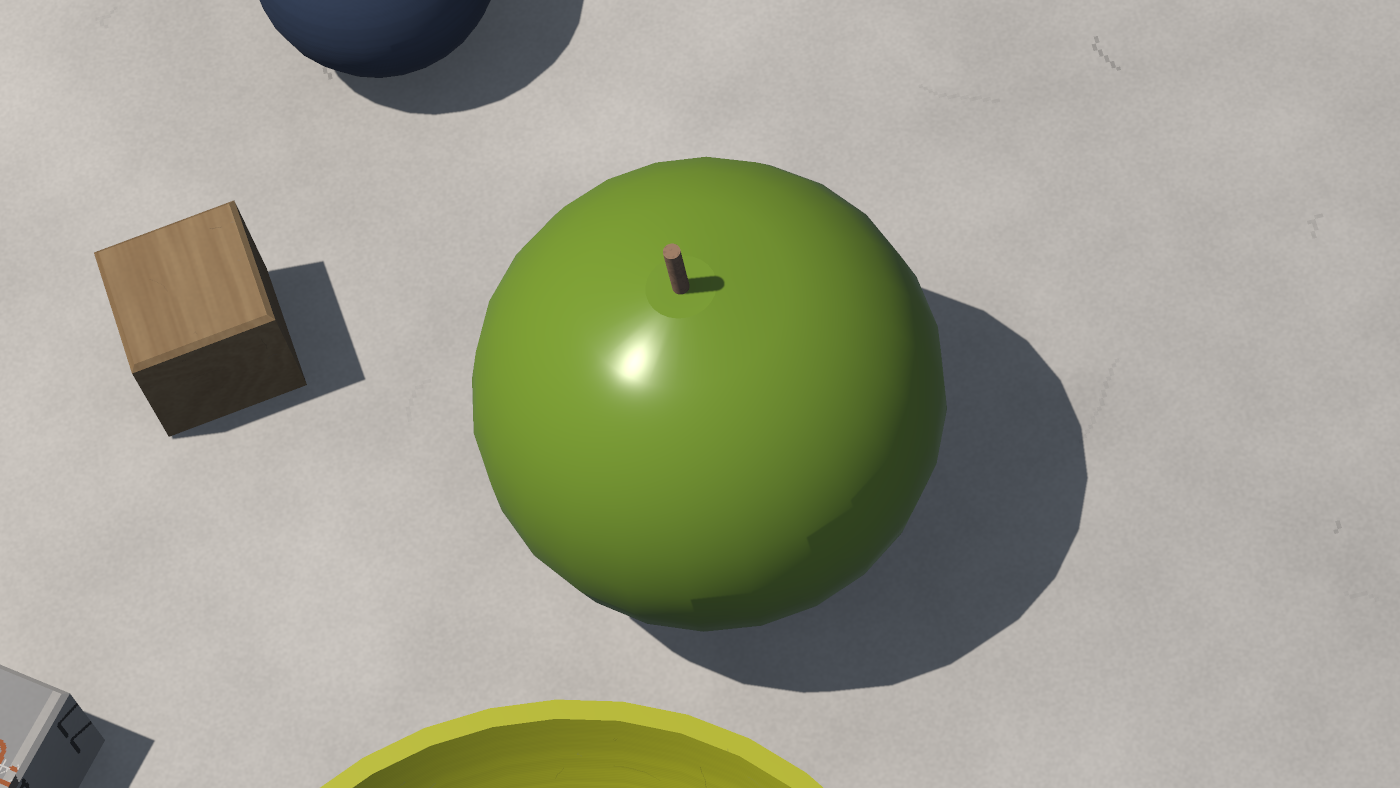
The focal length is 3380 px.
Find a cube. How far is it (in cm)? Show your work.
Pixel: (199, 319)
Endpoints: (164, 226), (233, 412)
Apparent span = √((233 − 164)² + (412 − 226)²) = 198 px
Physical span ≈ 3.3 cm
Distance from the camera = focal length × physical span ÷ apparent span = 3380 × 3.3 ÷ 198 = 56.3 cm
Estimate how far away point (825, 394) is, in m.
0.48
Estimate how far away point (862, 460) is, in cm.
48.4
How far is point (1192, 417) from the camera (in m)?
0.54
